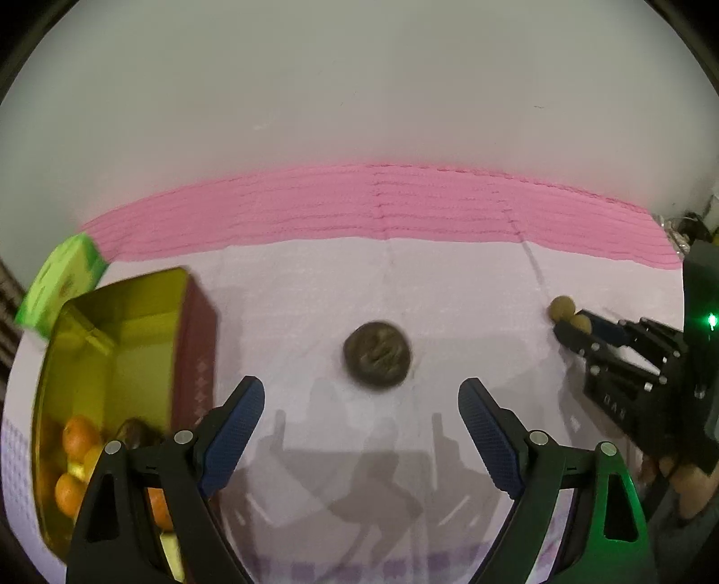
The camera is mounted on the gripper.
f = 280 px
Query: Work out how far the surface at (357, 253) is from the camera's viewpoint. (Unit: cm)
Result: 23.8 cm.
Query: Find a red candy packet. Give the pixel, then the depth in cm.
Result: The camera can't see the red candy packet from here.
Query: Need to know if the surface at (518, 197) is further from the camera than the surface at (430, 314).
Result: Yes.
